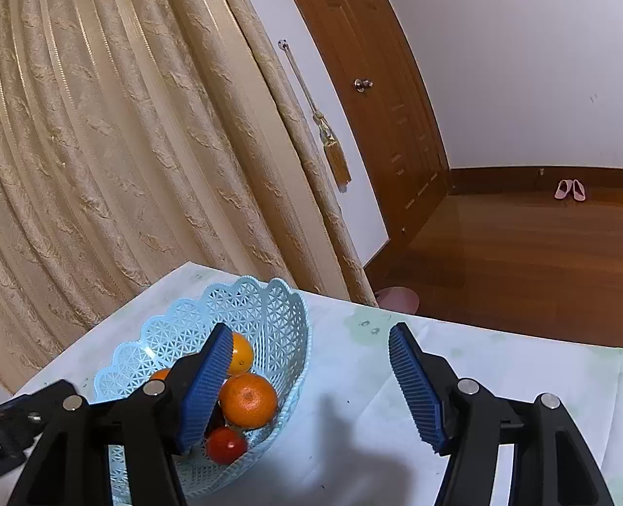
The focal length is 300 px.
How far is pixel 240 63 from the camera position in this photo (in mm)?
749

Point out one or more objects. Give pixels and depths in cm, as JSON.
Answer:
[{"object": "basket", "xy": [262, 308], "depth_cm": 25.5}, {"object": "orange", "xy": [248, 399], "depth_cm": 17.1}, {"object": "red tomato", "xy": [227, 444], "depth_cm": 15.3}, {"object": "wooden door", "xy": [374, 79], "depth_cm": 143.6}]

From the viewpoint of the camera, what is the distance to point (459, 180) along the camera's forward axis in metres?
2.121

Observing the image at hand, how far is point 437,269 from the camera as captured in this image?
1.481 metres

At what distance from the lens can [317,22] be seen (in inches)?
44.63

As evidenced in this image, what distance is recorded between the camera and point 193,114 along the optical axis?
2.312 ft

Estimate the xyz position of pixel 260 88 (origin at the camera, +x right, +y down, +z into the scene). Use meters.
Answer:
(-0.154, -0.497, 0.799)

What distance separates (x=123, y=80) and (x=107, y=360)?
67.1cm

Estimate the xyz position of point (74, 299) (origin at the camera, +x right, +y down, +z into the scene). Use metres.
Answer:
(-0.540, 0.106, 0.518)

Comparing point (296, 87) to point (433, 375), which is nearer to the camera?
point (433, 375)

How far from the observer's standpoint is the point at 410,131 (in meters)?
1.719

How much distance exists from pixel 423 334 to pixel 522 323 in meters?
1.101

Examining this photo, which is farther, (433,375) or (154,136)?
(154,136)

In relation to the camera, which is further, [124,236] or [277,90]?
[277,90]

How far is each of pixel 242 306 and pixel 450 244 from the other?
5.276 feet

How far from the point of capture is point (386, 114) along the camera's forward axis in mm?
1522

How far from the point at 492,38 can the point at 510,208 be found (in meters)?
1.172

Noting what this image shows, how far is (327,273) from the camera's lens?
1028 millimetres
